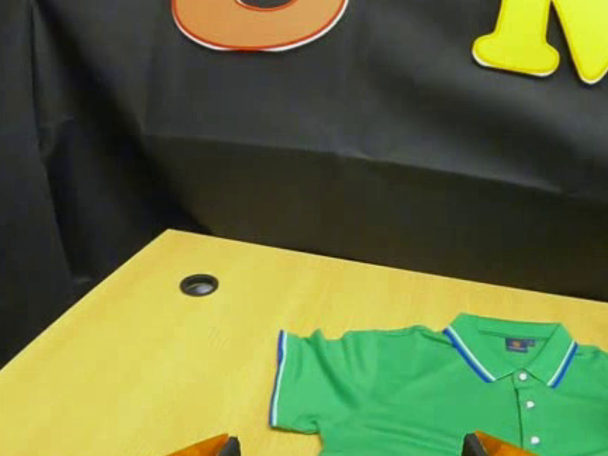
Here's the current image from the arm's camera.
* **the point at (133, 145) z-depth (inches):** 26.6
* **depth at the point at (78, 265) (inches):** 29.7
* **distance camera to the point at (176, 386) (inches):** 15.9
